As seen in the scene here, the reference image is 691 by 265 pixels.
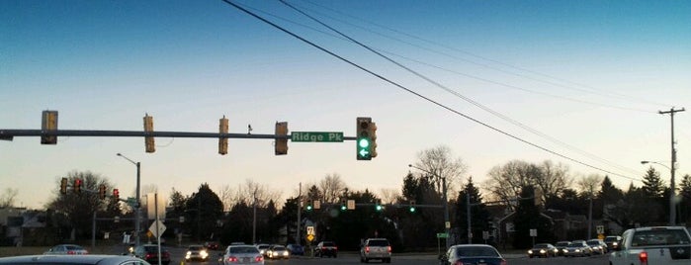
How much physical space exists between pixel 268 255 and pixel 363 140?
4366 centimetres

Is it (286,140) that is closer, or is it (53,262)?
(53,262)

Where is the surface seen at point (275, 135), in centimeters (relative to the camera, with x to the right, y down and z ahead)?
(-240, 12, 2488)

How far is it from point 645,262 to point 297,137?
12130mm

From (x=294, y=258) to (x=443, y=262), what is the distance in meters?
48.7

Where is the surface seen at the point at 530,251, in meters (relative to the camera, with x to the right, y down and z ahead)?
(17.12, 11.03, 67.44)

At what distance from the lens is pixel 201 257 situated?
188 feet

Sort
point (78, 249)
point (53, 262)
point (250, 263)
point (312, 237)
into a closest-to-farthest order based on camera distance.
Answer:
point (53, 262) → point (250, 263) → point (78, 249) → point (312, 237)

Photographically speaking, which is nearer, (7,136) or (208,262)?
(7,136)

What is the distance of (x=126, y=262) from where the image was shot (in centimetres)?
845

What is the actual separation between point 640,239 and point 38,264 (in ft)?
52.3

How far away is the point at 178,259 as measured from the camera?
63.2 m

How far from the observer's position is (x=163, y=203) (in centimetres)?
2212

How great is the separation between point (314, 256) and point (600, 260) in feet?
113

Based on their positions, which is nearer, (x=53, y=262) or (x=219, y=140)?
(x=53, y=262)

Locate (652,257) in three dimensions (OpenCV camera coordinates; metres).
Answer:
(7.65, 3.11, 18.11)

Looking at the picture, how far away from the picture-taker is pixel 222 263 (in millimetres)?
32656

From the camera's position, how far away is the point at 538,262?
48312 mm

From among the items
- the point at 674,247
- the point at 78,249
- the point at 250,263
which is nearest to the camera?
the point at 674,247

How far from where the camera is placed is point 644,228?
63.4 feet

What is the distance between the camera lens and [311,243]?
72.8 m

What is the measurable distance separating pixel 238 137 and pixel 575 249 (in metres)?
50.3

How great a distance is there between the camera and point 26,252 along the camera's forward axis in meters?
70.1
